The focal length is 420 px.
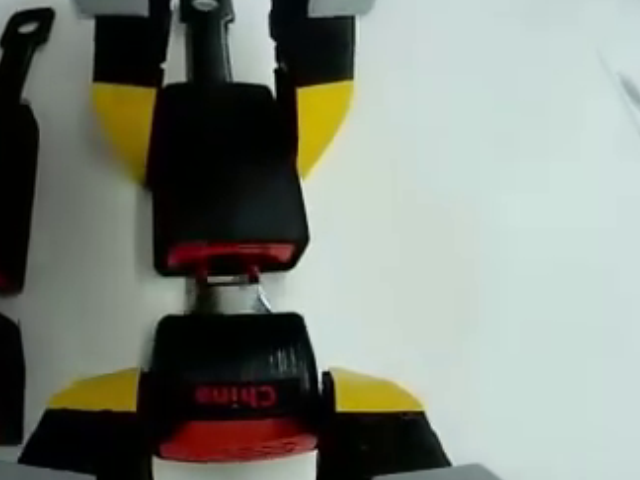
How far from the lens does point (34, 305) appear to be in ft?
0.417

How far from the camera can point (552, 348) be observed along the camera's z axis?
7.75 inches

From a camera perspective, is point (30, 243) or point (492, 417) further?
point (492, 417)

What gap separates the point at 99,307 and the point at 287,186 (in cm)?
8.1

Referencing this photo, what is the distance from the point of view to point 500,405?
175mm

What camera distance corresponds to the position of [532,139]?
238mm

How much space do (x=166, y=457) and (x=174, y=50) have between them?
17.6 cm

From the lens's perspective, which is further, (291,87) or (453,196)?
(453,196)

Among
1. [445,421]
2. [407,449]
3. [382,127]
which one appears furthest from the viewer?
[382,127]

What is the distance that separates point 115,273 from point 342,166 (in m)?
0.109

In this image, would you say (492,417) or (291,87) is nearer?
(291,87)

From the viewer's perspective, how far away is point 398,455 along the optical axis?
0.078 meters

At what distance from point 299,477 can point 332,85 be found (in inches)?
5.51

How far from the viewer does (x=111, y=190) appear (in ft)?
0.502

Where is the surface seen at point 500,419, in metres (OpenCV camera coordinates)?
(0.089, 0.084, 0.173)

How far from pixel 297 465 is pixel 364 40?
21.4 centimetres

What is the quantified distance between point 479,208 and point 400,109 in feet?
0.215

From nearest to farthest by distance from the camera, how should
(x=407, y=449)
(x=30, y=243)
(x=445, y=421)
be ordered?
(x=407, y=449), (x=30, y=243), (x=445, y=421)

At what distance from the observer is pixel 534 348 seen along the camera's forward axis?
0.633 feet

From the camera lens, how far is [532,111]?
0.811ft

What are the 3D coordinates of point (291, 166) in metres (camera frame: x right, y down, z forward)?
(-0.010, -0.026, 0.146)

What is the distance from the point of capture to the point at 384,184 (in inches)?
7.66

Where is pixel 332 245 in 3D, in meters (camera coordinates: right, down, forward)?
(0.005, 0.002, 0.176)
